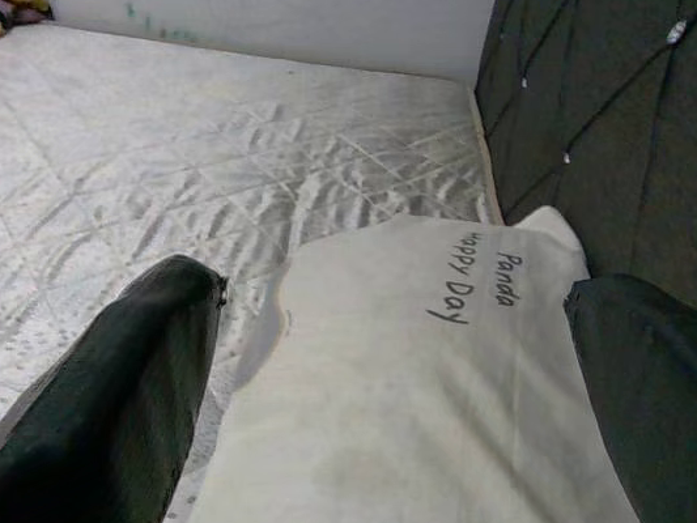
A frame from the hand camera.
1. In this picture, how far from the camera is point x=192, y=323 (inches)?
Estimated at 3.3 in.
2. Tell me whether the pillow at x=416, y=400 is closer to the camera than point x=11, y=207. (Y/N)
Y
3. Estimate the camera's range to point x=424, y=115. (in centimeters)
About 107.5 cm from the camera.
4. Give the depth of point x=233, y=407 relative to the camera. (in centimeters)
Roughly 39.7 cm from the viewpoint.
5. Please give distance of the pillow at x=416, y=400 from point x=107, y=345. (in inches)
Estimated: 11.8 in.
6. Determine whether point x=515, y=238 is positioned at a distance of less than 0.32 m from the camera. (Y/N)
N
